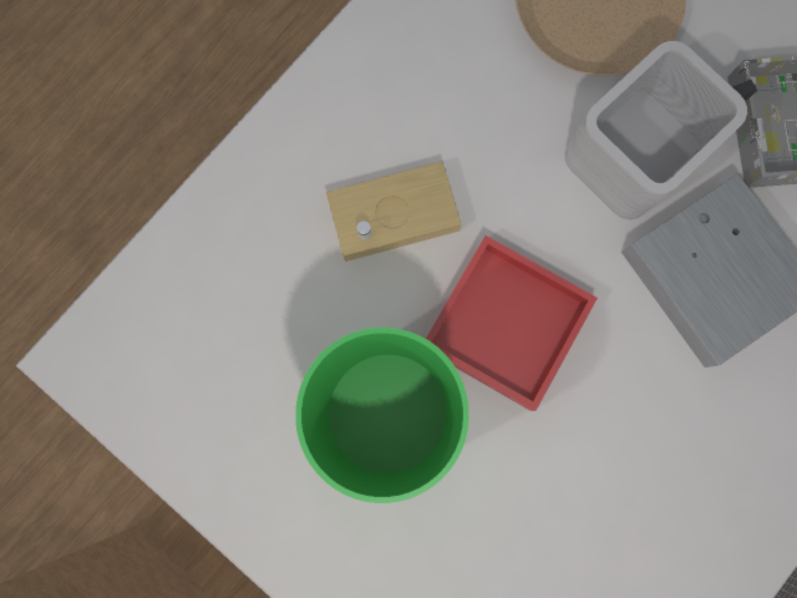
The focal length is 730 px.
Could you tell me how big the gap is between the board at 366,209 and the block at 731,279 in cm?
12.8 centimetres.

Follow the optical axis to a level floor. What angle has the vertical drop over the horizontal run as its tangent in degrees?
81°.

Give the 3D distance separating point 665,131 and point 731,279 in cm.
13.3 centimetres.

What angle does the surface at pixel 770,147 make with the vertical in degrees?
90°.

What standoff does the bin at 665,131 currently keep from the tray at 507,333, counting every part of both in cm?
7.2 centimetres.

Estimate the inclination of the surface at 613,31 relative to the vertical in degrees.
90°.

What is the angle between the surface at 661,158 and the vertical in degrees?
90°.

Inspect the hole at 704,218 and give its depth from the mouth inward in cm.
0.5 centimetres.

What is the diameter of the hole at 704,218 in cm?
0.8 centimetres.

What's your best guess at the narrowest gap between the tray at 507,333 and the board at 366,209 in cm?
2.0 centimetres.

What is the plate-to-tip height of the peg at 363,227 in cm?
1.8 centimetres.

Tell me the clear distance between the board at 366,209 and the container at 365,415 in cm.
7.6 centimetres.

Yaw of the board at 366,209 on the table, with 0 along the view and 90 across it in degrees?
78°.

